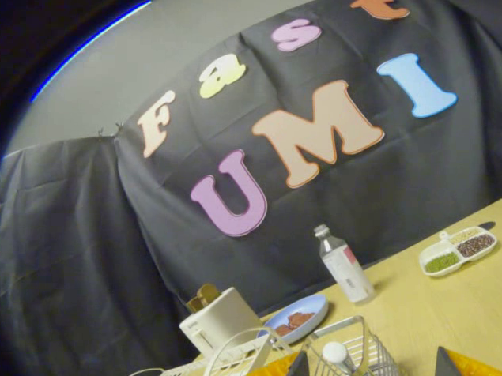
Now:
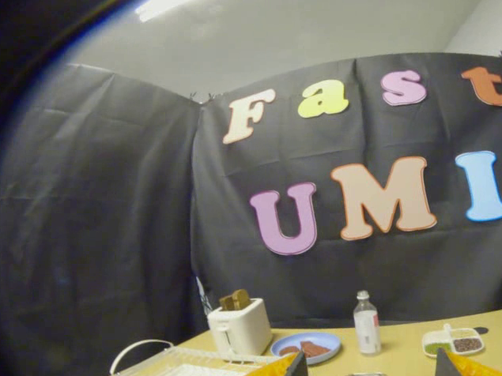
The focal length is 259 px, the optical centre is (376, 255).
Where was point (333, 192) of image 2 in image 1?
[261, 147]
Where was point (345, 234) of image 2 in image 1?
[292, 182]
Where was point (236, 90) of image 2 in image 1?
[139, 108]
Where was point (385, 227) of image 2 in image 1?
[331, 159]
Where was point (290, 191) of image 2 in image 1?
[221, 167]
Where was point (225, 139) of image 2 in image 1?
[145, 153]
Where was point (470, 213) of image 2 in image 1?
[416, 112]
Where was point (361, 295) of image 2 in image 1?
[319, 231]
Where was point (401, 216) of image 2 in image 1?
[343, 140]
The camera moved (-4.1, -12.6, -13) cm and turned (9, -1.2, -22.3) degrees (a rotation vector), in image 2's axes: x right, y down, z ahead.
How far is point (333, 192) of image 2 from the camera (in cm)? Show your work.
Match in image 1: (261, 147)
Lens distortion: too large to triangulate
Depth ≈ 92.5 cm
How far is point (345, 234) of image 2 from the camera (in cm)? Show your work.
Match in image 1: (292, 182)
Lens distortion: too large to triangulate
Depth ≈ 94.3 cm
